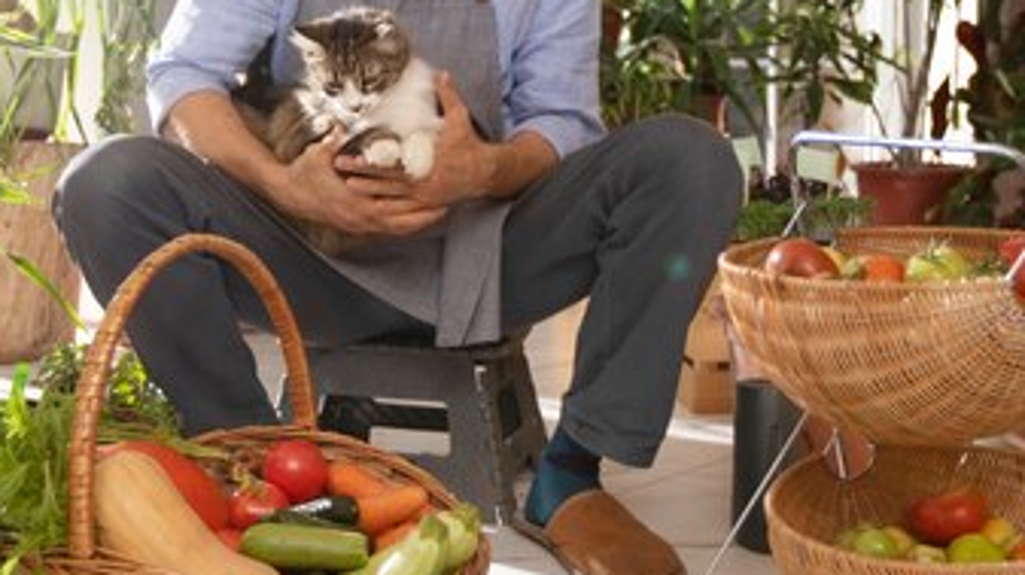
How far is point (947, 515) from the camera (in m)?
1.43
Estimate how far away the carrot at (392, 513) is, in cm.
157.9
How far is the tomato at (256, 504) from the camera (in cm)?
156.7
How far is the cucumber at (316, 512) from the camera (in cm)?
154.9
